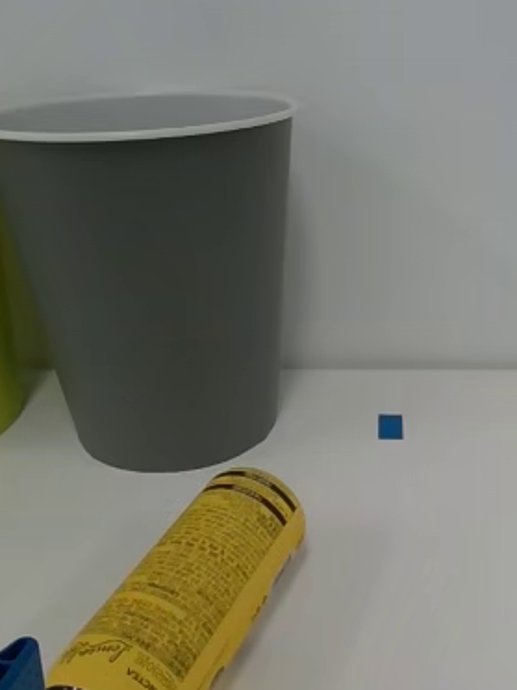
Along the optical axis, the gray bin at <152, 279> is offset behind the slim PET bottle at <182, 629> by 15 cm.
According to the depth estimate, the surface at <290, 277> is 64 cm from the camera.
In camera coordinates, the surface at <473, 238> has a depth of 61 cm.
